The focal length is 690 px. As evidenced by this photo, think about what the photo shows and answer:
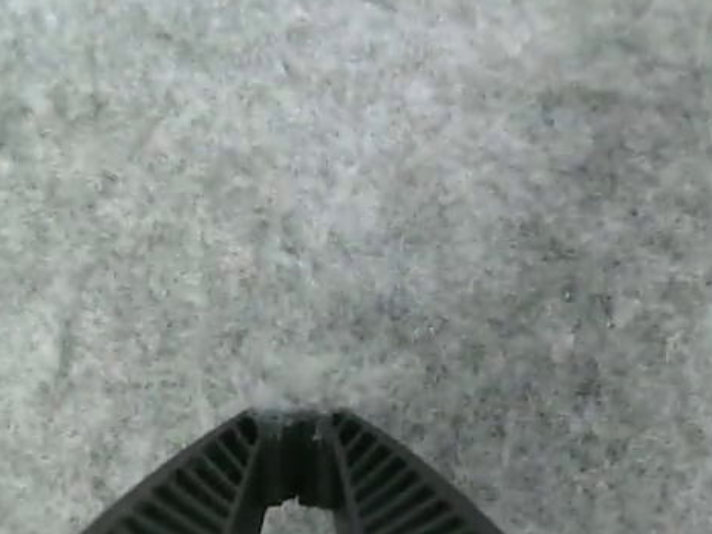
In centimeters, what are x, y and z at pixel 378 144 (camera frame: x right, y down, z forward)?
(0.5, -2.9, 16.4)

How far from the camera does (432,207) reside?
0.161 meters

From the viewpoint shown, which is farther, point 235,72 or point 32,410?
point 235,72

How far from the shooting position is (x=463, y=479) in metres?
0.145

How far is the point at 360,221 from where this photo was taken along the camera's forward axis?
159mm

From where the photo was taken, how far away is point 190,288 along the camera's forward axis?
15.3cm

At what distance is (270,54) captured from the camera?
0.169 m

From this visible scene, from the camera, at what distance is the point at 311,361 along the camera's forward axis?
0.494ft

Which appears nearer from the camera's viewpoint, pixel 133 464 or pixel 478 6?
pixel 133 464

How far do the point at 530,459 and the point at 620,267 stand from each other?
0.161 ft

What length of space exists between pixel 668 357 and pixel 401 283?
0.202ft

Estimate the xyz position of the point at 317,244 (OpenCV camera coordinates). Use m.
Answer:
(-0.009, -0.005, 0.158)

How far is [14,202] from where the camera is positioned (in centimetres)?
15.6

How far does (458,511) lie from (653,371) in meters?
0.076

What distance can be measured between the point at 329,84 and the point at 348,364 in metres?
0.067

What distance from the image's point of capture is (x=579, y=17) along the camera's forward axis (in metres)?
0.175

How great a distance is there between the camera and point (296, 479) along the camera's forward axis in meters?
0.124

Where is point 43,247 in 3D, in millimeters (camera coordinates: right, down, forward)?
(-69, -4, 154)

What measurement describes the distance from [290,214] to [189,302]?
3.0cm

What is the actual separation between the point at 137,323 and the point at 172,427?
0.024 metres

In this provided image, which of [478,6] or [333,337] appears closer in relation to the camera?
[333,337]
